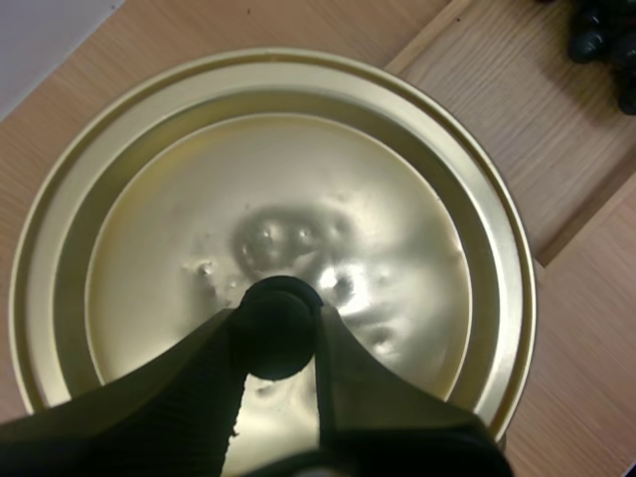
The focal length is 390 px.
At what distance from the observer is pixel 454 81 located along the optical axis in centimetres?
24.5

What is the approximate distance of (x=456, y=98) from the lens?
0.805 feet

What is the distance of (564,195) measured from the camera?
24.9 cm

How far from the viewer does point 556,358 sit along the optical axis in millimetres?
257

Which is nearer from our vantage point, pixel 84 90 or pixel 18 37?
pixel 18 37

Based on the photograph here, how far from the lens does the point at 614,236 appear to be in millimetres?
261

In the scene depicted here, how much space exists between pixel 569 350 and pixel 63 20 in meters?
0.375

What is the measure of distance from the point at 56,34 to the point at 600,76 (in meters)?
0.338

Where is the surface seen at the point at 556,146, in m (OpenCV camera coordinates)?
(0.151, -0.059, 0.249)

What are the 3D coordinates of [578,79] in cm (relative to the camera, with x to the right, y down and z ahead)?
(16.6, -10.4, 25.0)

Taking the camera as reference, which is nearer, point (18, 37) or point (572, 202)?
point (18, 37)

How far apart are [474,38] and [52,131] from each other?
0.891ft

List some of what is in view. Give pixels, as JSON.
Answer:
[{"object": "knob", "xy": [276, 326]}]

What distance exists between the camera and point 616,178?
24.5cm

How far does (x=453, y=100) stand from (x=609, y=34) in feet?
0.301

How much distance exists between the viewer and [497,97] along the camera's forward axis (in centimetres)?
24.7

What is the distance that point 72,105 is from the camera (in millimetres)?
236

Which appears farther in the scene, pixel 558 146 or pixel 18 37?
pixel 558 146
